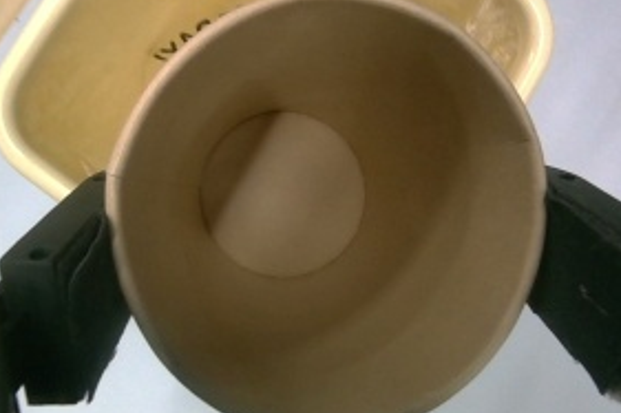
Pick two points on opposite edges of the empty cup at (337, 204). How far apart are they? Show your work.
Actual span ≈ 7.2 cm
Opposite edges: (109, 204), (542, 204)
Span in the image = 542 − 109 = 433 px
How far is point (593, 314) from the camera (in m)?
0.071
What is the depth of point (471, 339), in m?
0.082
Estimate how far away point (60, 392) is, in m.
0.068
